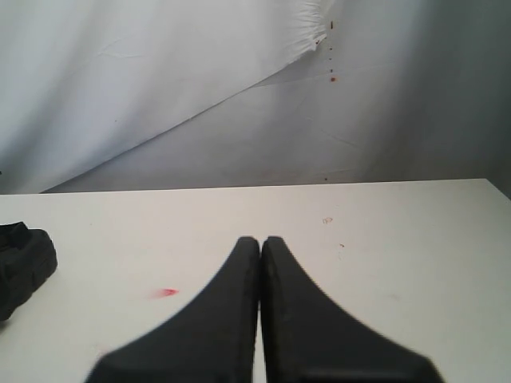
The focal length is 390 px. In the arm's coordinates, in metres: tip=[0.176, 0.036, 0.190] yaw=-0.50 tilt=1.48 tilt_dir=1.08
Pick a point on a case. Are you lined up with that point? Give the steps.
Case: at (20, 264)
Where the gripper would land, going straight down: below the image
Error right in the image ~ -0.263 m
Error up in the image ~ 0.250 m
Image right, in the arm's axes = (cos(yaw), sin(yaw)) = (cos(-0.50), sin(-0.50)) = (0.878, -0.479)
Image up, in the arm's axes = (-sin(yaw), cos(yaw)) = (0.479, 0.878)
Move = error right * image right + error up * image up = -0.263 * (0.878, -0.479) + 0.250 * (0.479, 0.878) = (-0.111, 0.345) m
Target = tip + move = (0.176, 0.036) + (-0.111, 0.345) = (0.065, 0.381) m
Distance to move = sqrt((-0.111)**2 + 0.345**2) = 0.362 m
Lined up (within 0.02 m)? 0.362 >= 0.02, so no
